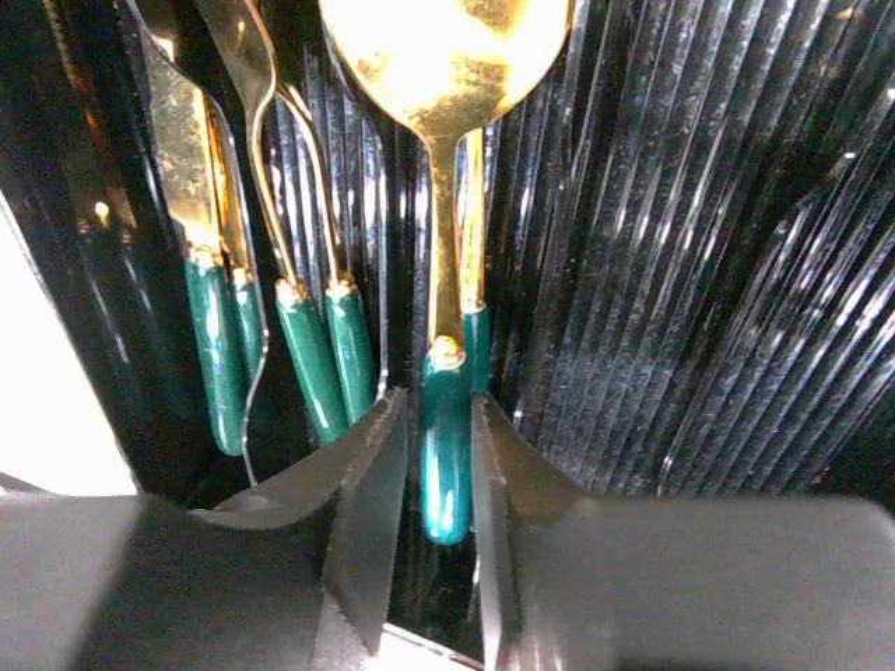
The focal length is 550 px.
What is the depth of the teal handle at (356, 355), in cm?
16.8
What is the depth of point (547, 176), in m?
0.125
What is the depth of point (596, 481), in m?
0.085
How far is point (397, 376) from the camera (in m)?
0.174
